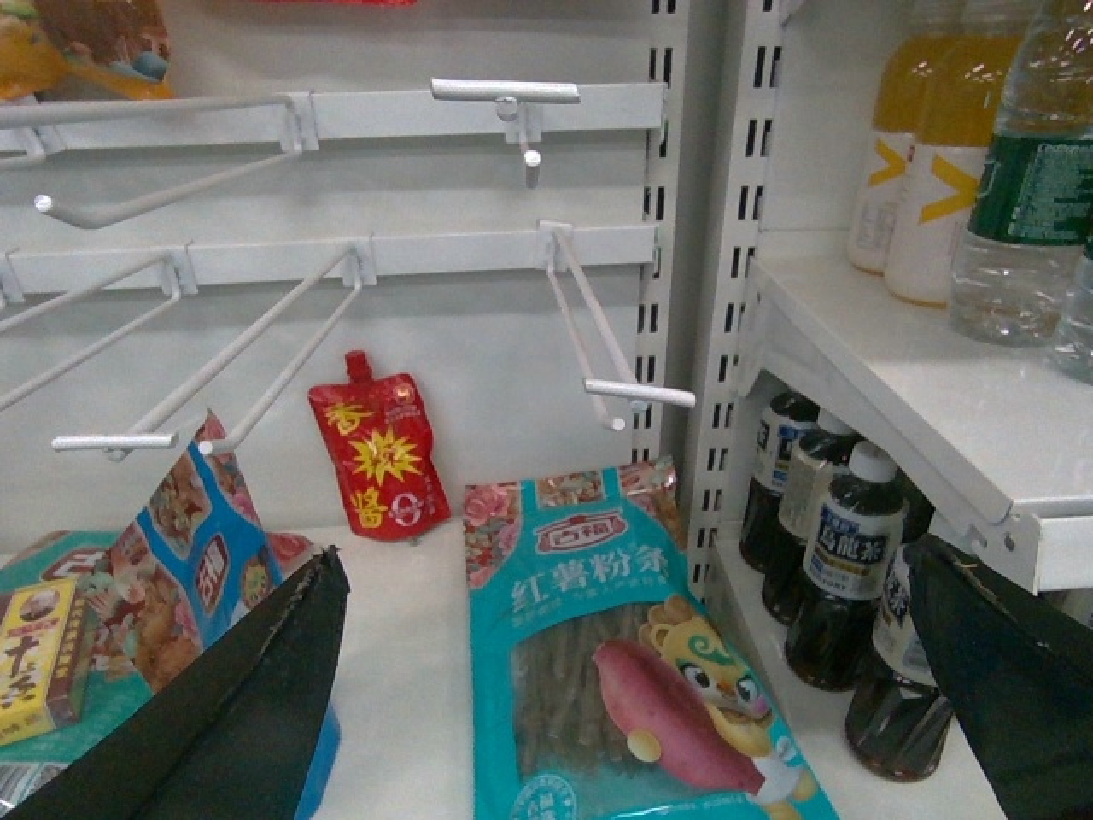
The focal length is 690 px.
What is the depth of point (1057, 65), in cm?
33.7
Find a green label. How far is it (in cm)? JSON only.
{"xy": [1034, 200], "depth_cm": 36.0}
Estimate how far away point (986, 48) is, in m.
0.40
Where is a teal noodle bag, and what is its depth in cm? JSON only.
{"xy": [617, 708], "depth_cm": 41.7}
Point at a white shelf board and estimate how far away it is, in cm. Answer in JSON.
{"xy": [817, 337], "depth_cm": 44.0}
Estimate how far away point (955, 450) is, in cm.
30.5
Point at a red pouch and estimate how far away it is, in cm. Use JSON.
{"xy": [373, 426], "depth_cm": 58.9}
